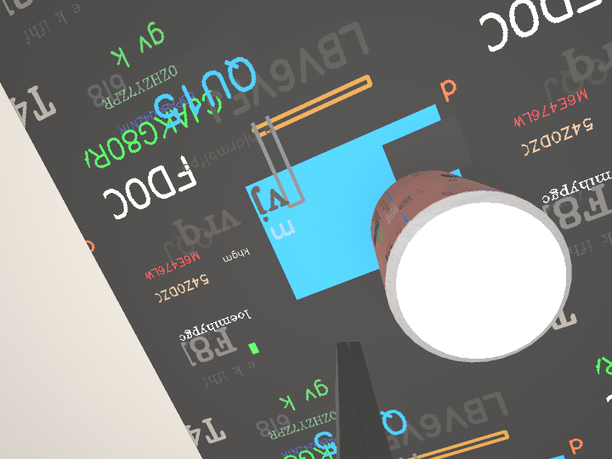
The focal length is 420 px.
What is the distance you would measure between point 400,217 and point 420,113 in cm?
10.3

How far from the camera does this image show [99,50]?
27.1 cm

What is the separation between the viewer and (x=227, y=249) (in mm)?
292

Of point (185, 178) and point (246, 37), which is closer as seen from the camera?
point (246, 37)

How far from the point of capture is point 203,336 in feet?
1.012

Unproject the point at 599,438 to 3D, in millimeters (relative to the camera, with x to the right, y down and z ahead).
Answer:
(207, 147, 298)

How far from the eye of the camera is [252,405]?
0.317 metres

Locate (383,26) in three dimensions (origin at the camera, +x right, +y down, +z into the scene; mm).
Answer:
(47, -121, 253)

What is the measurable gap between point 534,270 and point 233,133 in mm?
192

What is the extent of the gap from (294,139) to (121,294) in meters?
0.168

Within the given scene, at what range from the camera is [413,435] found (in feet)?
1.020

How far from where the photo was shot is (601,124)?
25.4cm

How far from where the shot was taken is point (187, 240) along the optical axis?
294 mm

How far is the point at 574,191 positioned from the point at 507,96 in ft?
0.240

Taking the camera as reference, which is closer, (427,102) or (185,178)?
(427,102)

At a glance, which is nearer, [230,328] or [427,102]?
[427,102]

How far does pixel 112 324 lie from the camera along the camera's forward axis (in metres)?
1.146
